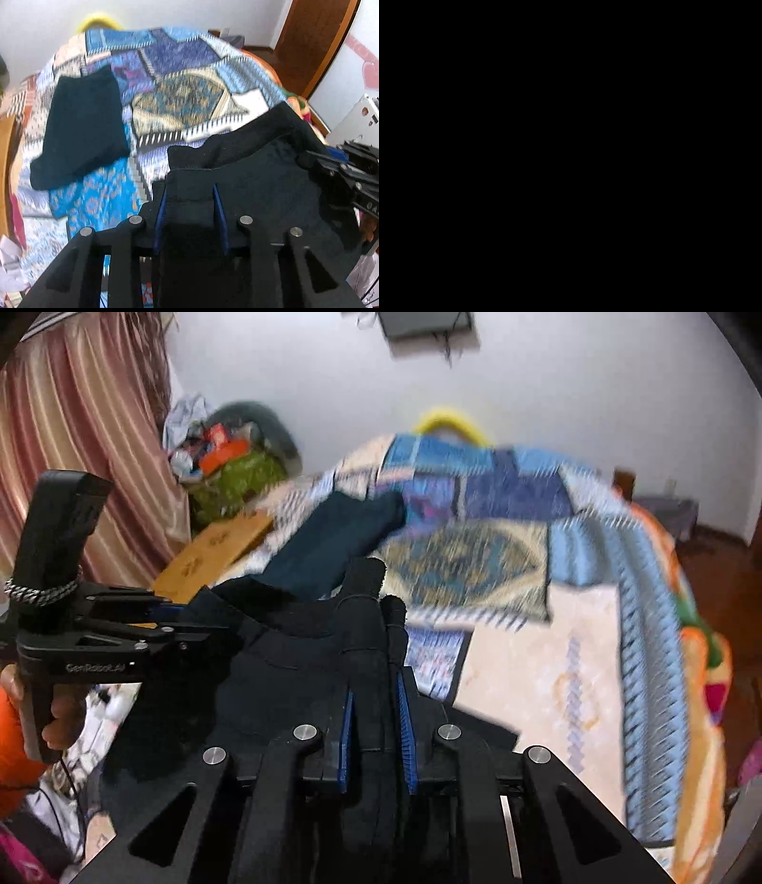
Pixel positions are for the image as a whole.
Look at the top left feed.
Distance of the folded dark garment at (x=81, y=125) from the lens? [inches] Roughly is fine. 12 in
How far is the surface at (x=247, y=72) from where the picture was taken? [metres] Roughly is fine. 0.42 m
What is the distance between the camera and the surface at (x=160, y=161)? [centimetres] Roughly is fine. 24 cm
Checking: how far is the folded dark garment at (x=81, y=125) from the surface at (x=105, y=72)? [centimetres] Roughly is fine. 18 cm
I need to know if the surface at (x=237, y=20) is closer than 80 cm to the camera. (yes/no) No
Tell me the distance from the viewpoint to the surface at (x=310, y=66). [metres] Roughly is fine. 1.37 m
